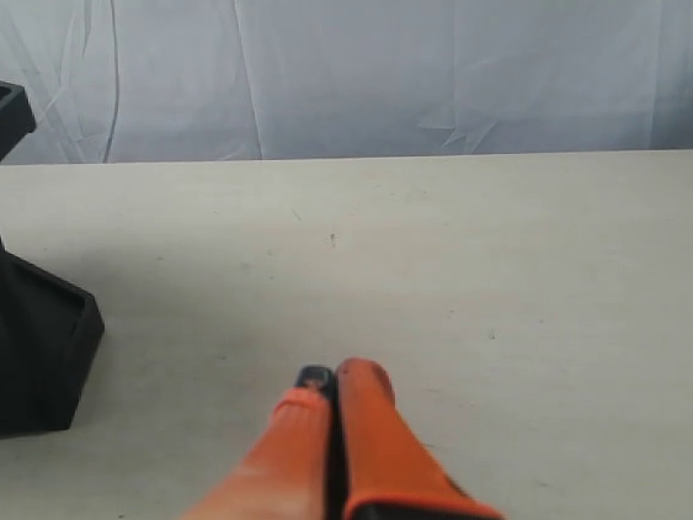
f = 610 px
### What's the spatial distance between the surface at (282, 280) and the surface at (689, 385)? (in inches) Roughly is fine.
roughly 12 inches

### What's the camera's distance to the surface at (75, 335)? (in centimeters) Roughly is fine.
roughly 41 centimeters

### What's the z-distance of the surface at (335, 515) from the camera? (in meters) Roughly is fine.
roughly 0.10 meters

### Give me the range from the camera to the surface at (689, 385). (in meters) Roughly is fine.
roughly 0.37 meters

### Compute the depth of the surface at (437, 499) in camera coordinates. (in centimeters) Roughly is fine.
roughly 7 centimeters

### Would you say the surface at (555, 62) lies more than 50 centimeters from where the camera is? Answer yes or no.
yes

